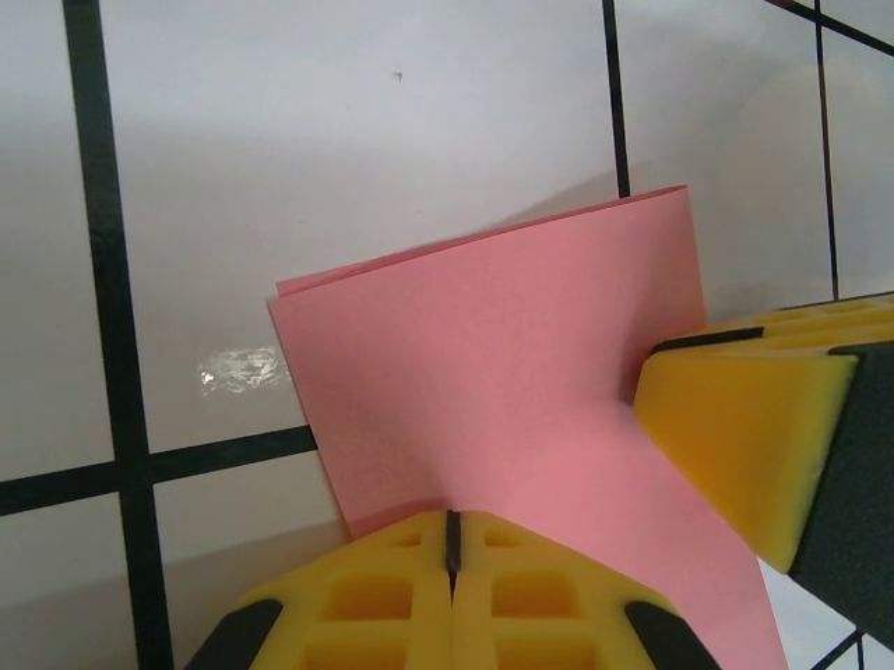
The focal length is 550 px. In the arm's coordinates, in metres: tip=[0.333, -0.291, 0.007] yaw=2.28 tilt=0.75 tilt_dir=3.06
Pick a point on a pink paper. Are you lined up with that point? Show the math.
Pink paper: pixel (464, 369)
Going straight down, the gripper lands at: (444, 535)
Gap right in the image ~ 0.003 m
Gap up in the image ~ 0.029 m
Image right, in the arm's axes = (cos(yaw), sin(yaw)) = (cos(2.28), sin(2.28)) = (-0.651, 0.759)
Image up, in the arm's axes = (-sin(yaw), cos(yaw)) = (-0.759, -0.651)
Move = gap right * image right + gap up * image up = 0.003 * (-0.651, 0.759) + 0.029 * (-0.759, -0.651) = (-0.024, -0.017) m
New position = tip + move = (0.333, -0.291) + (-0.024, -0.017) = (0.309, -0.308) m
Length of the move = sqrt((-0.024)**2 + (-0.017)**2) = 0.029 m
Lined up (within 0.02 m)? 0.029 >= 0.02, so no
